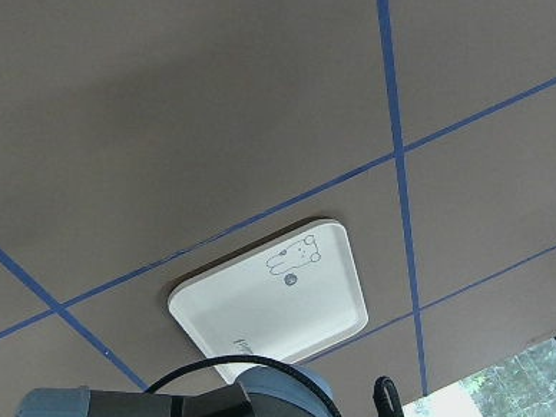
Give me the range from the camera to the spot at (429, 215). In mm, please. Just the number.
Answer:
838
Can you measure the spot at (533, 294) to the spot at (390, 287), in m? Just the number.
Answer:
0.351
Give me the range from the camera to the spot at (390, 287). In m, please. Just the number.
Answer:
0.949
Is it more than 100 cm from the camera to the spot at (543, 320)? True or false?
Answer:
true
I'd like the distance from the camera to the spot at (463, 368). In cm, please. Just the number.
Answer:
133.0
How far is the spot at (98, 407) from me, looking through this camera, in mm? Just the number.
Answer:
490
